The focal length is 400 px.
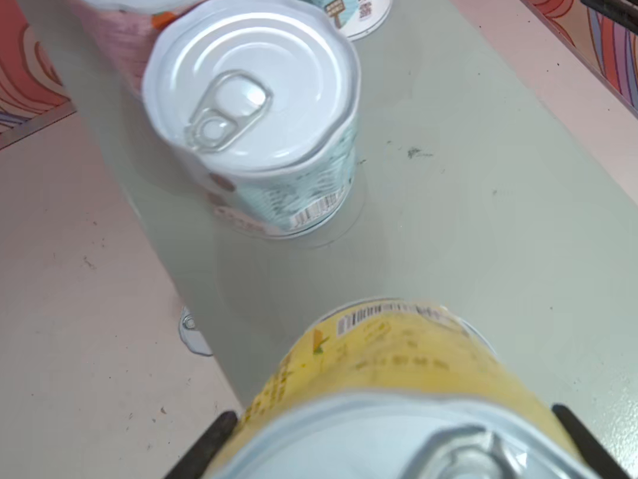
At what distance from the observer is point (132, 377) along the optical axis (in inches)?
20.77

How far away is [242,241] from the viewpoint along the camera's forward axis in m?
0.195

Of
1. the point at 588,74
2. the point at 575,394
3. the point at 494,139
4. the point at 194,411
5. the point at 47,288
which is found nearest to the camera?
the point at 575,394

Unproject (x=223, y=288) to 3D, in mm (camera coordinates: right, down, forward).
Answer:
(-40, 20, 190)

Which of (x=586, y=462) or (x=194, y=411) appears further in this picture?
(x=194, y=411)

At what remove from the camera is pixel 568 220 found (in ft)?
0.608

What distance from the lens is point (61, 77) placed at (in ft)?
0.741

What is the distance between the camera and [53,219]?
59.2cm

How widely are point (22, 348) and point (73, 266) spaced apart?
9.8cm

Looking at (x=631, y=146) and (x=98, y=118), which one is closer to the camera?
(x=98, y=118)

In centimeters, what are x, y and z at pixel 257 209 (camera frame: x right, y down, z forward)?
(-2.3, -1.2, 16.3)

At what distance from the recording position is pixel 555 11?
2.218ft

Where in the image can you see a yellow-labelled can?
(387, 353)

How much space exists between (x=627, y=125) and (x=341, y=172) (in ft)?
2.188

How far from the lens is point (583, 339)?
0.558ft

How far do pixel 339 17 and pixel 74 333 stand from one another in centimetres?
50.0

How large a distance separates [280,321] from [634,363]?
16.3 centimetres

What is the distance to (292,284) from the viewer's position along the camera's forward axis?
0.616 ft
